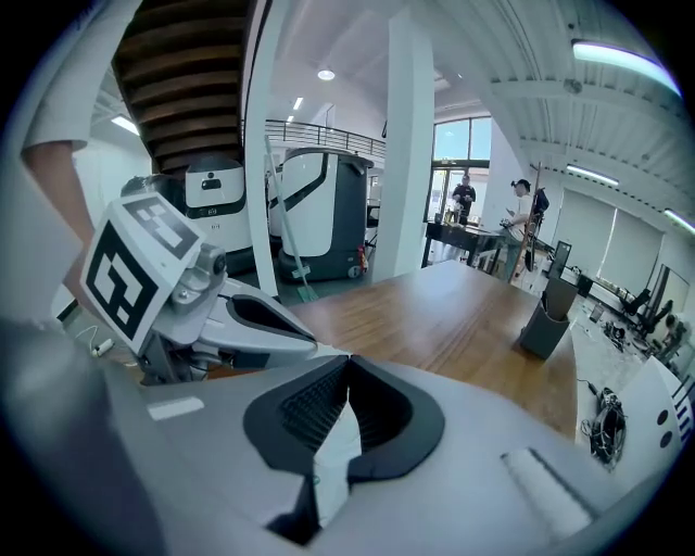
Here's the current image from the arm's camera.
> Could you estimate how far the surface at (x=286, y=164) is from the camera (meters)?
The camera is 1.014 meters from the surface at (x=286, y=164).
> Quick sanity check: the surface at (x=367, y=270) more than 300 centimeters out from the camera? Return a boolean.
False
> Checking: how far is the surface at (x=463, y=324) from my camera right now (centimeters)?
Depth: 33.2 centimeters.
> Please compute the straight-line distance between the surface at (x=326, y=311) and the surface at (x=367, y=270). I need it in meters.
They're about 1.270 meters apart.
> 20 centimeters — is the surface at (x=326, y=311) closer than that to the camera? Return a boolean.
False
